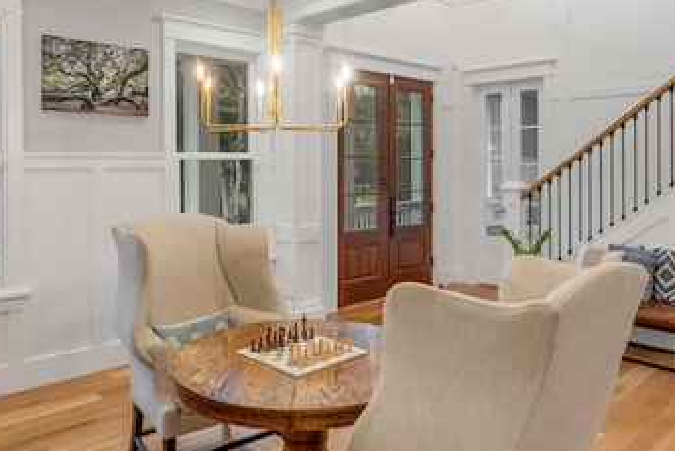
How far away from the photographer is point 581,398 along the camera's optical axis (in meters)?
1.54

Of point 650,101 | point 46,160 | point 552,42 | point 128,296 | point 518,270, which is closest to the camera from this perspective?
point 518,270

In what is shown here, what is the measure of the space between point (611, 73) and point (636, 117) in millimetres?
501

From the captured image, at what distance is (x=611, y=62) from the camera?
5311mm

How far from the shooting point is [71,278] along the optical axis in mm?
3864

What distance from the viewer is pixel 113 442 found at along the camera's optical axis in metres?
3.08

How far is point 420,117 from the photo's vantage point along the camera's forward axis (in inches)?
247

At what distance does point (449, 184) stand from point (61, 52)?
4.22 m

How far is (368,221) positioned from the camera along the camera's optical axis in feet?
19.2

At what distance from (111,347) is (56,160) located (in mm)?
1309

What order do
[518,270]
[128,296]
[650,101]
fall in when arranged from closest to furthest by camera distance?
[518,270] → [128,296] → [650,101]

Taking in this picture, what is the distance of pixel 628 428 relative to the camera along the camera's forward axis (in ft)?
10.9

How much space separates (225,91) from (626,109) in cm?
352

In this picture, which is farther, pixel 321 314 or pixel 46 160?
pixel 321 314

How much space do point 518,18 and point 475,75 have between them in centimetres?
72

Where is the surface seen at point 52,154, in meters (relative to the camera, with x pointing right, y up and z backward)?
(-1.81, 0.46, -3.69)

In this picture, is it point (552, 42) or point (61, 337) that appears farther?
point (552, 42)

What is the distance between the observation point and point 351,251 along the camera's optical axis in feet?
18.7

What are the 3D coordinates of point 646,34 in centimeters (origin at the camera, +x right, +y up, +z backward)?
(267, 166, -507)

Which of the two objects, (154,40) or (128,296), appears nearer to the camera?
(128,296)

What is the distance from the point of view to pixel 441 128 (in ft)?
21.1

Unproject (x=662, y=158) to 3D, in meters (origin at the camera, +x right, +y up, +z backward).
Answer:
(2.69, 0.57, -4.97)

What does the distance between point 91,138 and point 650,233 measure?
161 inches
